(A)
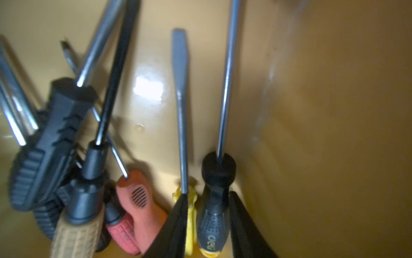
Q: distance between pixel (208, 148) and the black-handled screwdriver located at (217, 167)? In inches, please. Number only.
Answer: 0.6
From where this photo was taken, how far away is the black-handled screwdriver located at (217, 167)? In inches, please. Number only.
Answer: 3.6
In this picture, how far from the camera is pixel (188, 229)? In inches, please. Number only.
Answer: 4.3
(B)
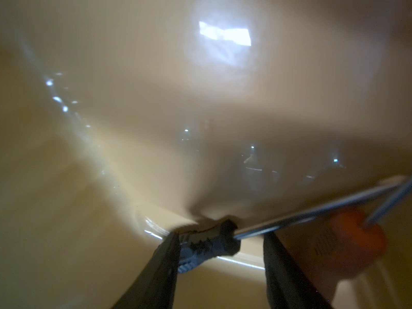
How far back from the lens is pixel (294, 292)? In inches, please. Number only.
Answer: 2.4
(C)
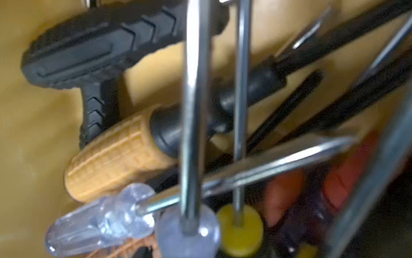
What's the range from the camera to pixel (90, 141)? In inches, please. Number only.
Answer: 4.7
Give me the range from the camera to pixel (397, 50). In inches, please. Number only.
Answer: 3.3
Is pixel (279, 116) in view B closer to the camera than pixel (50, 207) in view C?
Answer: Yep
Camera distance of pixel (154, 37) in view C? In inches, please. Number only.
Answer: 3.3
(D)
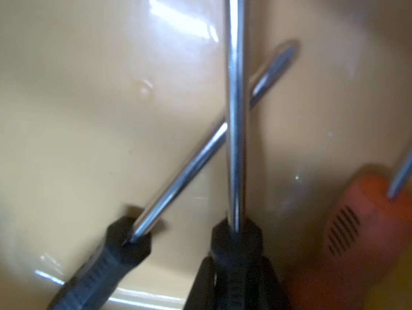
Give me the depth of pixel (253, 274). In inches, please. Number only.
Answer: 2.9
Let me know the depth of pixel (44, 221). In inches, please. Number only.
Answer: 3.7
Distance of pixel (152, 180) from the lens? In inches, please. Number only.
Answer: 3.2
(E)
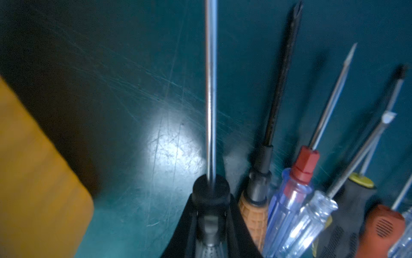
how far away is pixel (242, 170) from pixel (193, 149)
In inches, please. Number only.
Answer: 1.7
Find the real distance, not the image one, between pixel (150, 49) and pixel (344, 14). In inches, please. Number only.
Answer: 4.5
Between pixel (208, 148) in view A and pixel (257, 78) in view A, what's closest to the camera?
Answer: pixel (257, 78) in view A
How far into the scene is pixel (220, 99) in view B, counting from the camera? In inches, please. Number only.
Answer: 2.3
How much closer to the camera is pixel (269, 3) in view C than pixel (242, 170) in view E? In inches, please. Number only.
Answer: 1.1
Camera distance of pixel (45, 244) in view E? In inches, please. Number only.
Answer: 3.4
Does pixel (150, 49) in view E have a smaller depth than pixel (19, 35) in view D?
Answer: Nope
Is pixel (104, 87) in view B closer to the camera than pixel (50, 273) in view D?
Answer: Yep
